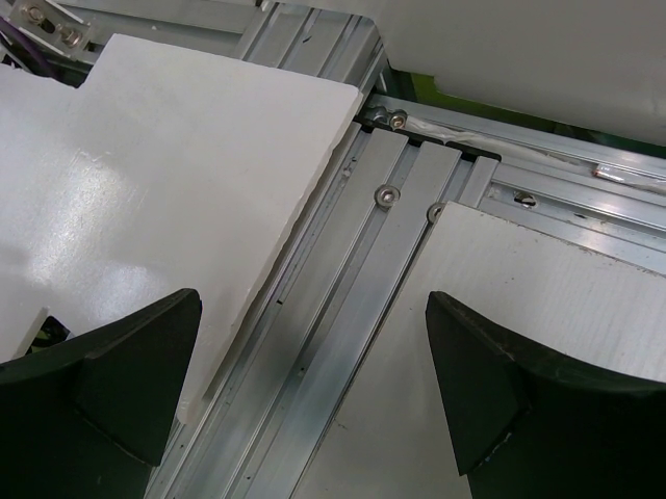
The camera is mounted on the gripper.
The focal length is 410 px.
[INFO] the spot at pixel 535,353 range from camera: 8.6 cm
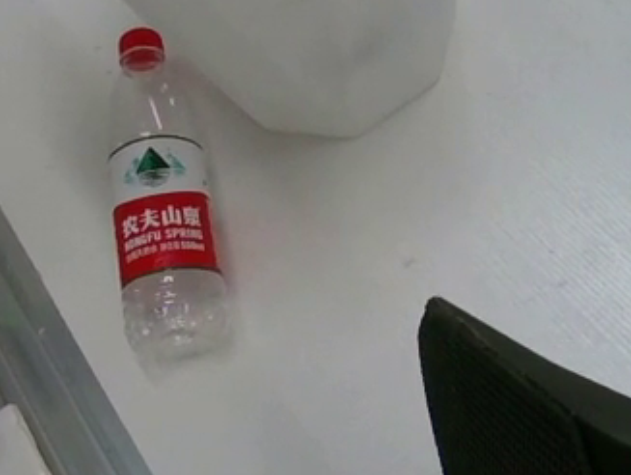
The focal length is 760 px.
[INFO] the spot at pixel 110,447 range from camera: 47.1 cm
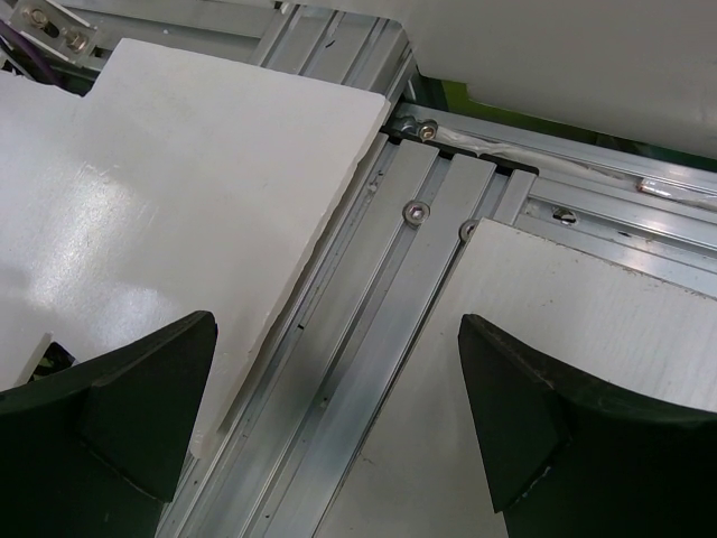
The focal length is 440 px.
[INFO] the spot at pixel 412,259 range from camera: 20.7 cm
